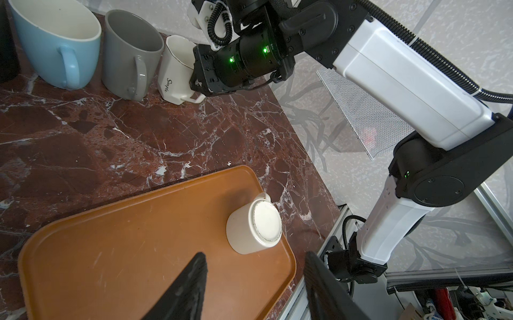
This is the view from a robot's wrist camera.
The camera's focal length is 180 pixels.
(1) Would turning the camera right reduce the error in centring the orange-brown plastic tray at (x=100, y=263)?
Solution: No.
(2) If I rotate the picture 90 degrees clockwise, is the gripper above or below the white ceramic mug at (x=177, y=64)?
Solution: Below.
